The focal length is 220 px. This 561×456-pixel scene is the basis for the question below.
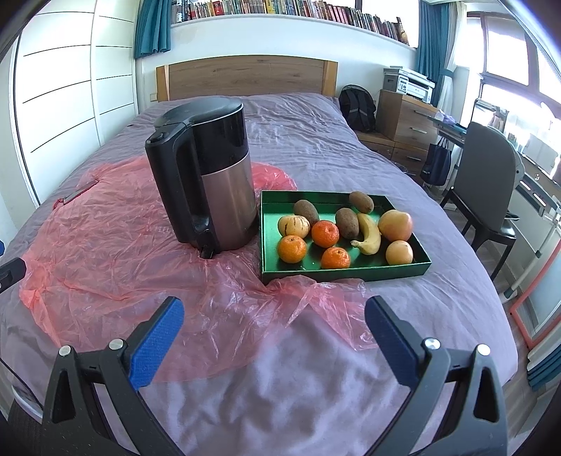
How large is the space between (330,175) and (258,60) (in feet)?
4.849

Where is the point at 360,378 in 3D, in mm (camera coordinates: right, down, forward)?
(98, 163, 192)

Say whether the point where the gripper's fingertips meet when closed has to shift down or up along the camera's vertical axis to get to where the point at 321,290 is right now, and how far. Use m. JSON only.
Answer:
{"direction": "down", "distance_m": 0.031}

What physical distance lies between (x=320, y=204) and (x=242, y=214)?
20.0cm

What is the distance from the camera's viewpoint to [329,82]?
1.432 m

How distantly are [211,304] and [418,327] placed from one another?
0.285 meters

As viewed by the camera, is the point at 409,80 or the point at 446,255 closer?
the point at 446,255

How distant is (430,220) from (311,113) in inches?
43.94

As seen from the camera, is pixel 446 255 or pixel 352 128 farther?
pixel 352 128

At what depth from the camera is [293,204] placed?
1.522 ft

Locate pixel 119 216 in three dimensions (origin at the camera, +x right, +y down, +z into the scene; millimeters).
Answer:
(-356, -42, 408)

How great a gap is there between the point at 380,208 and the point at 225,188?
37.0cm

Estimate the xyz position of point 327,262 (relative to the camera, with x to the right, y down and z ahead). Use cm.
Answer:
(8.0, 4.1, 31.3)

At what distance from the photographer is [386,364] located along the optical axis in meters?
0.201

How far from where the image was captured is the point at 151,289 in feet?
0.917

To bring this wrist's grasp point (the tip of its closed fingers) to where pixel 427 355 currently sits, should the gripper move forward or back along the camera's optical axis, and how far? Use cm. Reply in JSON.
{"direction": "back", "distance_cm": 7.5}

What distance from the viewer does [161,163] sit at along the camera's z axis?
0.188m

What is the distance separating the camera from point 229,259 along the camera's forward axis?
324 mm

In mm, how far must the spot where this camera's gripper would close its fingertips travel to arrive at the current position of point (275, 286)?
159

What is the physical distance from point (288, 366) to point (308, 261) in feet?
0.571

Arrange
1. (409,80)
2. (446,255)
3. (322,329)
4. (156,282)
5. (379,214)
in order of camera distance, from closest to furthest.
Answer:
(322,329) → (156,282) → (446,255) → (379,214) → (409,80)

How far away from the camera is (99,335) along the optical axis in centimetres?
20.4

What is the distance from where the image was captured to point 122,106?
1257 millimetres

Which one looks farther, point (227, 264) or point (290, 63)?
point (290, 63)

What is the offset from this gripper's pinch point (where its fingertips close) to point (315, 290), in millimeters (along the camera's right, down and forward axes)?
(49, 30, 122)

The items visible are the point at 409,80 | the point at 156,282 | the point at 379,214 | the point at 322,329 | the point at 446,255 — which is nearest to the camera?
the point at 322,329

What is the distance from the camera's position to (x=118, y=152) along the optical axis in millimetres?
766
